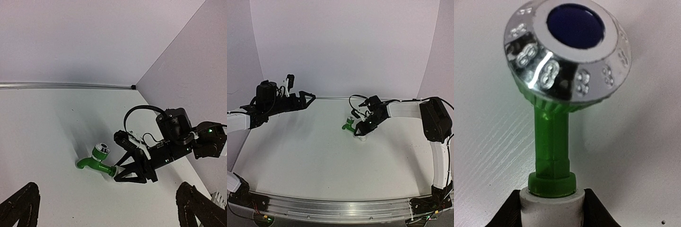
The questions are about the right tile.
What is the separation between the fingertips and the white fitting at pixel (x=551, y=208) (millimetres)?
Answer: 24 mm.
